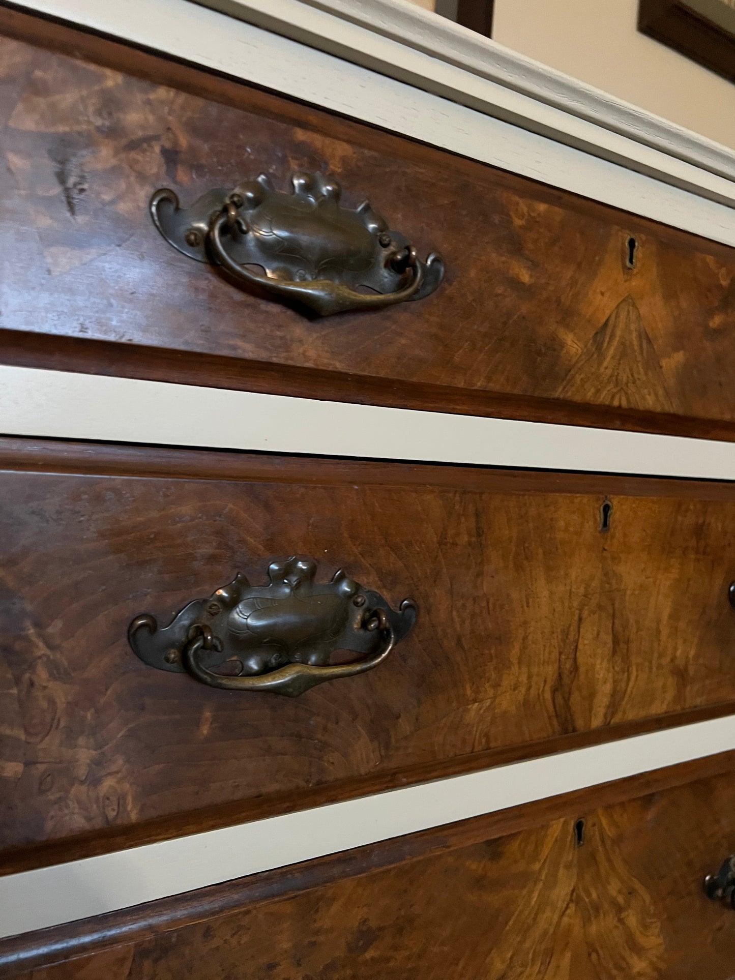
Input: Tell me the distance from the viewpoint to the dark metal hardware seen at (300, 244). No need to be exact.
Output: The dark metal hardware seen at (300, 244) appears at a camera distance of 35 cm.
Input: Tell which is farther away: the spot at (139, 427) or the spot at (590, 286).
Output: Of the pair the spot at (139, 427) and the spot at (590, 286), the one farther out is the spot at (590, 286).
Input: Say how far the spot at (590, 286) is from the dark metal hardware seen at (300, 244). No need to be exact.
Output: The actual distance between the spot at (590, 286) and the dark metal hardware seen at (300, 244) is close to 17 cm.
